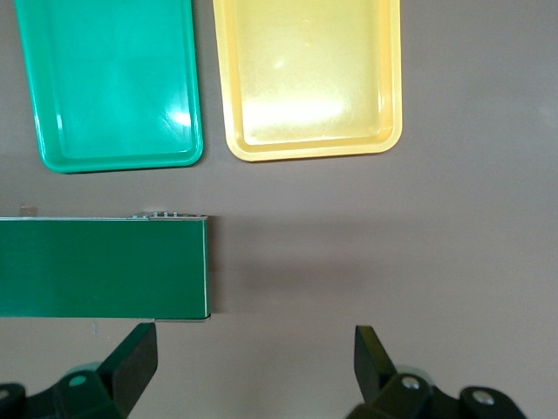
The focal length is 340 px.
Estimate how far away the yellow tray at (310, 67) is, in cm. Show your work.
Physical size ≈ 26.6 cm
Edge pixels: (222, 80), (400, 76)
Apparent size = √((400 − 222)² + (80 − 76)²) = 178 px
Depth = focal length × physical size ÷ apparent size = 340 × 26.6 ÷ 178 = 50.8 cm
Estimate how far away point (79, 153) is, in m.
0.535
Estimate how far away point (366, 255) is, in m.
0.558
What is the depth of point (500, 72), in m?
0.515
